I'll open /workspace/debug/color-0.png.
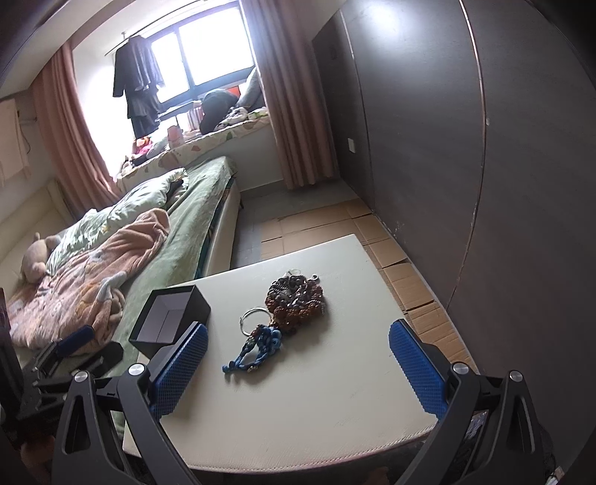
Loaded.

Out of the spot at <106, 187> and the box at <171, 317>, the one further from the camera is the spot at <106, 187>.
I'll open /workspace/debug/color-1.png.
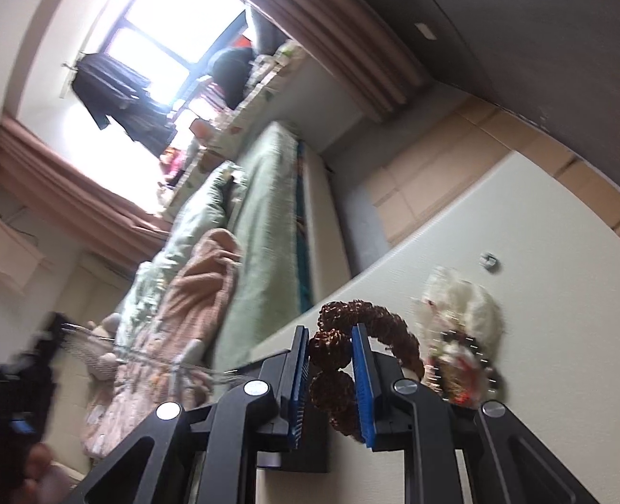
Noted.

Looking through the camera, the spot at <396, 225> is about one hundred four centimetres away.
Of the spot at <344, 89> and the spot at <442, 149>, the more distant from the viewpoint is the spot at <344, 89>.
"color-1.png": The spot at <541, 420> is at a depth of twelve centimetres.
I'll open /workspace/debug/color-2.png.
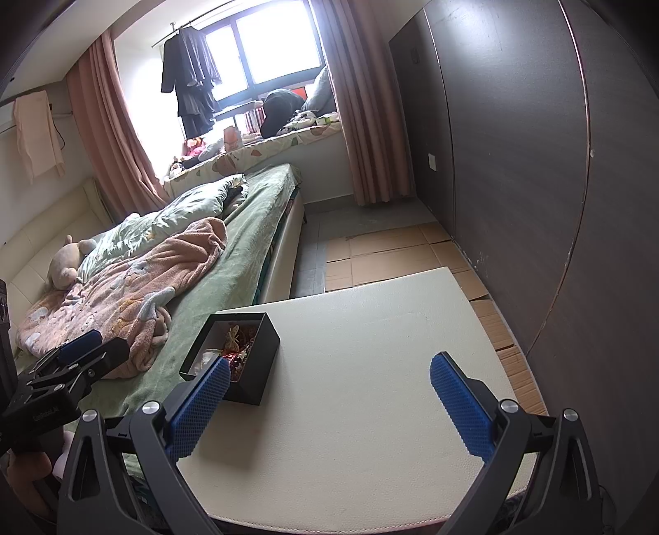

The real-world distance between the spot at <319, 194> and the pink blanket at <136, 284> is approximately one hundred fifty-four centimetres.
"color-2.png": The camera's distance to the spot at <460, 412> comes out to seven centimetres.
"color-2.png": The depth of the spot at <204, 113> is one hundred seventy-four centimetres.
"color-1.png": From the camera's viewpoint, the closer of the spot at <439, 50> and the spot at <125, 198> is the spot at <439, 50>.
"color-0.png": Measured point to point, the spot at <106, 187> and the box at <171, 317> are two hundred one centimetres apart.
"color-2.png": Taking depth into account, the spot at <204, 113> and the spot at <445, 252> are two hundred thirty-one centimetres apart.
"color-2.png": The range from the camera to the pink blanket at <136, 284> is fifty-one centimetres.
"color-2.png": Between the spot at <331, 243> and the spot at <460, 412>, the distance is one hundred forty-five centimetres.
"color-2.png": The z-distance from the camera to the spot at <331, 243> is one hundred fifty centimetres.
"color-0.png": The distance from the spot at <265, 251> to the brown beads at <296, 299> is ninety-seven centimetres.
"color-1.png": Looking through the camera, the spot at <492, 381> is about sixteen centimetres away.
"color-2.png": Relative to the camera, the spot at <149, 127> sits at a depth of one hundred fifty-two centimetres.
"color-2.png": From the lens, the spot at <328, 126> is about one hundred fifty centimetres away.
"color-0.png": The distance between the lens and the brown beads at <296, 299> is thirty-three centimetres.
